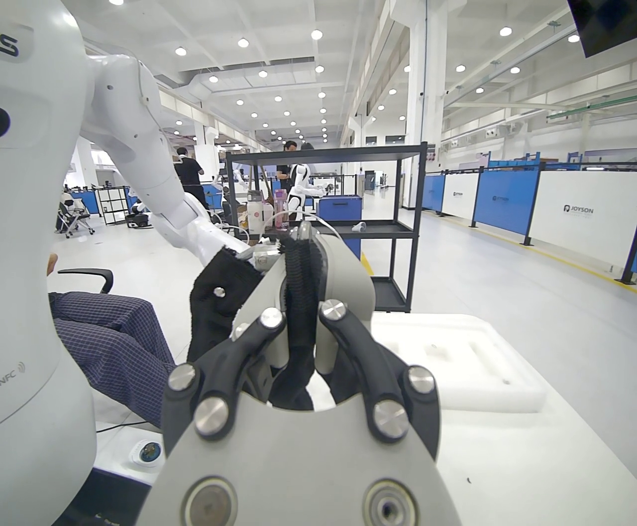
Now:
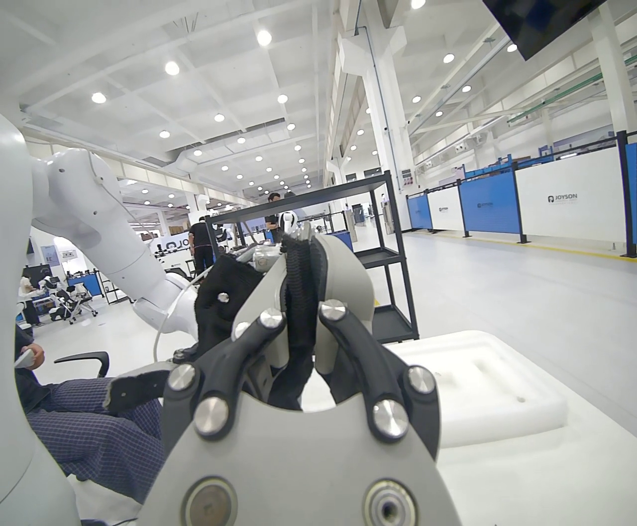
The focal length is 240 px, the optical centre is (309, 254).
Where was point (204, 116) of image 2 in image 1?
[227, 38]
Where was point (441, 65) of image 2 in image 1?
[495, 37]
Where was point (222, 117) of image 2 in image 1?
[246, 43]
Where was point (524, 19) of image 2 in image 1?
[594, 12]
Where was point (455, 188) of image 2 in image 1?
[475, 175]
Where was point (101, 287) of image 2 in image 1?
[99, 206]
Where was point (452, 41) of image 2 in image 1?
[514, 13]
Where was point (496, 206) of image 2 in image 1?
[510, 203]
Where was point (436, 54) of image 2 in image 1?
[494, 23]
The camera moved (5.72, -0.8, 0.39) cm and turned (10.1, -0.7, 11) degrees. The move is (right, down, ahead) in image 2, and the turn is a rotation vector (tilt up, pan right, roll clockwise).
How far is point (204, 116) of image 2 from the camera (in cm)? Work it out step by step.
Same point in image 1: (227, 38)
Lens distortion: too large to triangulate
Depth by eye ≈ 492.2 cm
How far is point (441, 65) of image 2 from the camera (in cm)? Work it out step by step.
Same point in image 1: (495, 37)
Lens distortion: too large to triangulate
Depth by eye ≈ 424.0 cm
